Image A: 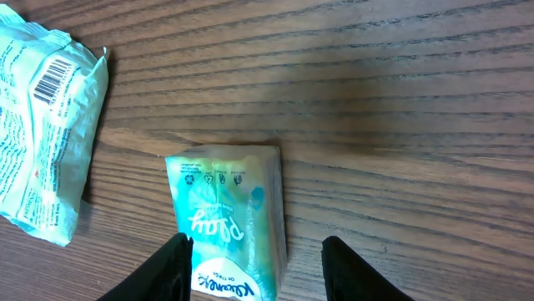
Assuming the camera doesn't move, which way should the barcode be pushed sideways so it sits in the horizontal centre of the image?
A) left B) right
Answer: B)
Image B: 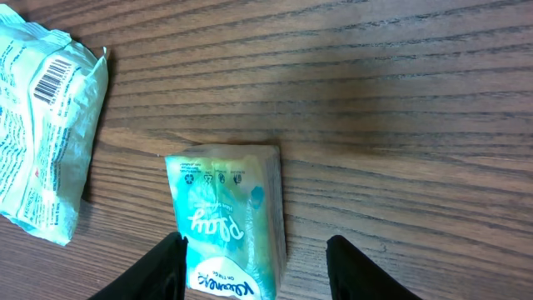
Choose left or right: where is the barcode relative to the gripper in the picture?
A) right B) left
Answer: B)
